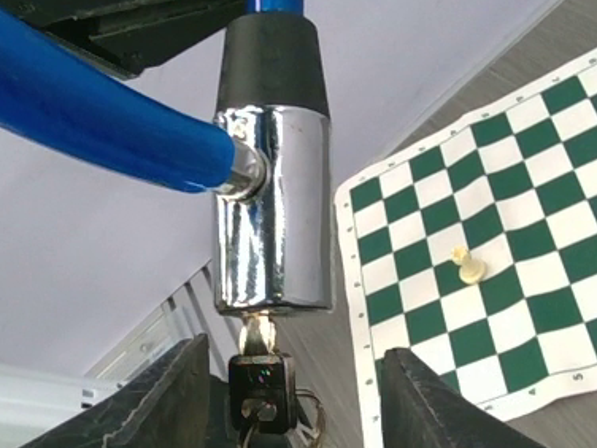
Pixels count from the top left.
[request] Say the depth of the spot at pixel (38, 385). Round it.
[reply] approximately 47 centimeters
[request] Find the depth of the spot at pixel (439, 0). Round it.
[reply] approximately 78 centimeters
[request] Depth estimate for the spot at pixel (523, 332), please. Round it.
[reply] approximately 55 centimeters
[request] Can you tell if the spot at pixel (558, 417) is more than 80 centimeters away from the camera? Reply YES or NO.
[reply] NO
